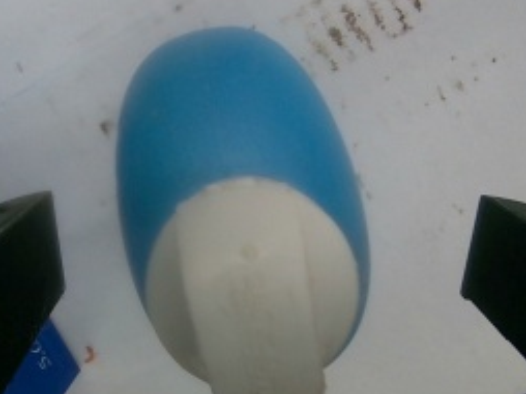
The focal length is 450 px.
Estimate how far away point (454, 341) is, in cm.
26.3
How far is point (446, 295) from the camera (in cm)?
25.9
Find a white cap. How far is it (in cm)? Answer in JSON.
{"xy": [251, 270], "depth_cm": 6.1}
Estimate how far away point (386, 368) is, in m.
0.27
